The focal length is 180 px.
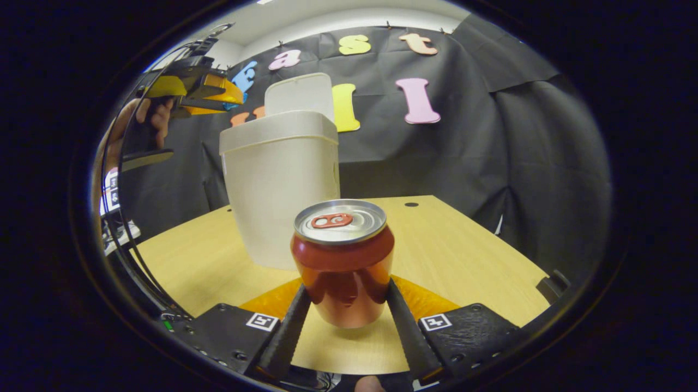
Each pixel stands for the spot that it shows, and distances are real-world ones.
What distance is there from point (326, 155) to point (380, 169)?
517 millimetres

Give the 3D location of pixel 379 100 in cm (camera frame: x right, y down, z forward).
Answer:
(13.3, -53.5, 66.8)

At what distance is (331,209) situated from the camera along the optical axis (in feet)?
0.350

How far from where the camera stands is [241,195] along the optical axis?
0.249 metres

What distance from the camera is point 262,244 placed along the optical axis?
0.913 ft

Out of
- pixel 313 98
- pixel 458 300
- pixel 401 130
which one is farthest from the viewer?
pixel 401 130

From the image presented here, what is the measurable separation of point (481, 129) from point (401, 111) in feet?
1.323

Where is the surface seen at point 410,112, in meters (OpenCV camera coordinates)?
(0.265, -0.450, 0.640)

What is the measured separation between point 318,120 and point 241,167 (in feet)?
0.480

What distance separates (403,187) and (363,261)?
731 mm

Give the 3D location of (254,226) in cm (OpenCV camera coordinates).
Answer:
(-16.9, 4.7, 26.7)

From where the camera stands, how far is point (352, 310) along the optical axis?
96 millimetres

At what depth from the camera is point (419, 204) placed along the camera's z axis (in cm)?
61.4

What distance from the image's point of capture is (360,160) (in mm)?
757

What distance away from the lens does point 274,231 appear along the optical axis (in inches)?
10.49

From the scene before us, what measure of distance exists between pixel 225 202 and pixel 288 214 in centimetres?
103.6

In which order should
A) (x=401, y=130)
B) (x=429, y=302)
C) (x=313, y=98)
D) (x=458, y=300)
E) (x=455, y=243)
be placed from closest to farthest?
(x=429, y=302) → (x=458, y=300) → (x=455, y=243) → (x=313, y=98) → (x=401, y=130)

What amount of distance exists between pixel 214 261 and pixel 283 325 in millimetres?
381

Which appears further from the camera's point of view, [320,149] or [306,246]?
[320,149]

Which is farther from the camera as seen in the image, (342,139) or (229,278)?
(342,139)

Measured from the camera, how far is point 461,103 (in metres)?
0.562

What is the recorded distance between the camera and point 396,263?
0.285 metres

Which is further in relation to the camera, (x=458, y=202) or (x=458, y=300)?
(x=458, y=202)
